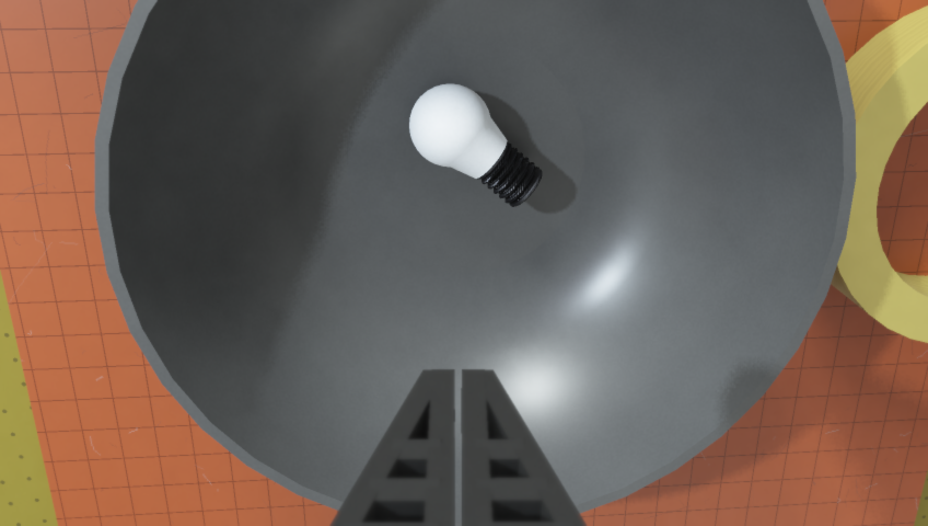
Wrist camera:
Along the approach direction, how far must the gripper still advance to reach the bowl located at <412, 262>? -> 12.0 cm
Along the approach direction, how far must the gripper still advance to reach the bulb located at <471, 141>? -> 11.0 cm
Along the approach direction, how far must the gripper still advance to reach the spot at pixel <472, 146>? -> 11.0 cm
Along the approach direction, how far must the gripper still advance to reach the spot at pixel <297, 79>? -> 12.4 cm
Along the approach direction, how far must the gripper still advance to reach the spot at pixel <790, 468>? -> 11.6 cm
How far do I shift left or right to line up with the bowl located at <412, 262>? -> Left: 1.4 cm
